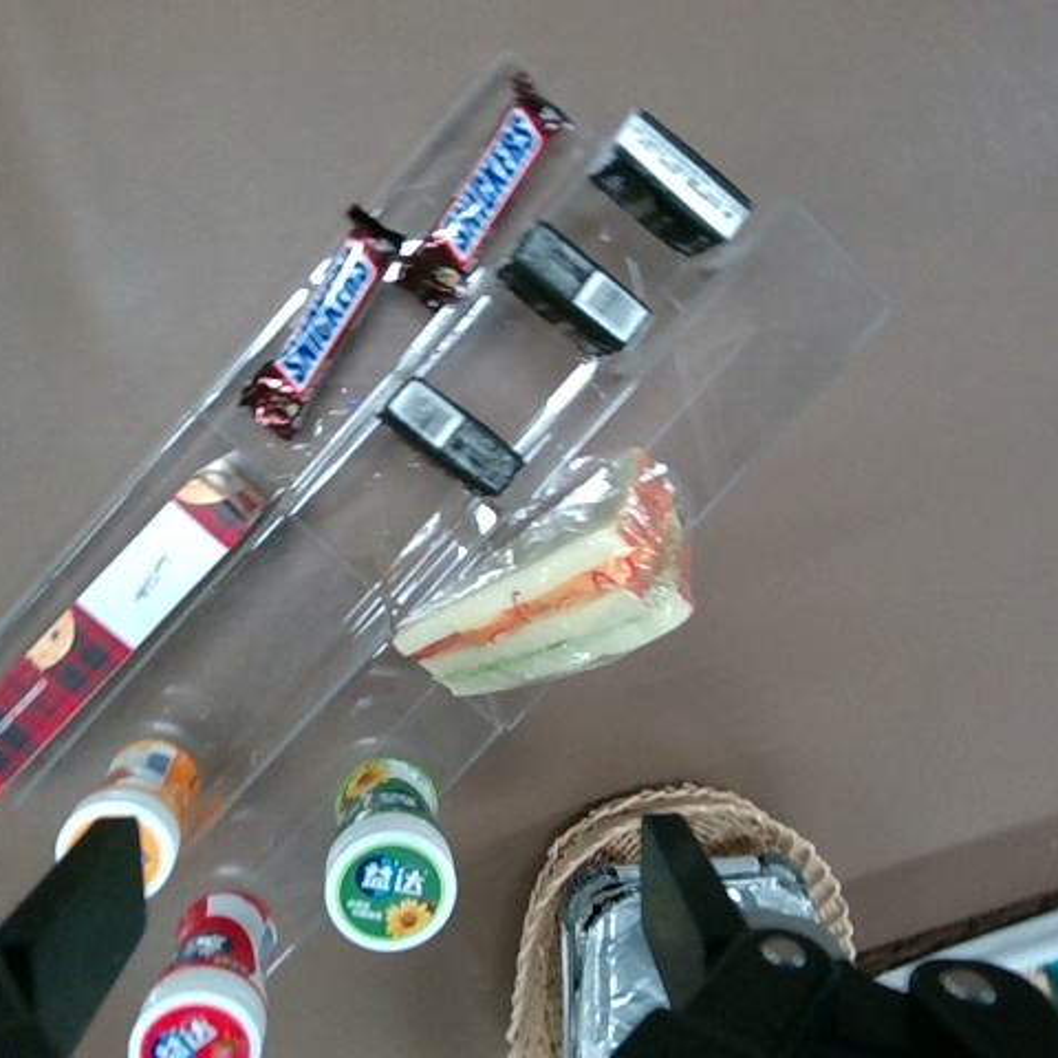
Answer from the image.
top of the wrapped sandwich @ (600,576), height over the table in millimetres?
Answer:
252 millimeters
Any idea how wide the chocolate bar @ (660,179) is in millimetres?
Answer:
43 millimeters
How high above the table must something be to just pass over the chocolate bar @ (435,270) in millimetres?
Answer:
50 millimeters
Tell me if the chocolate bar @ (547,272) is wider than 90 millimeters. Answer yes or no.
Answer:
No
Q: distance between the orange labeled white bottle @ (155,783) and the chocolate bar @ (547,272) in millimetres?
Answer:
321 millimeters
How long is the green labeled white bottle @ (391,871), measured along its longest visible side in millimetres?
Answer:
89 millimeters
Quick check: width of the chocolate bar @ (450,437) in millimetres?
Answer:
29 millimeters
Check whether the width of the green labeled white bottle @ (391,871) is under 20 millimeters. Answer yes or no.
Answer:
No
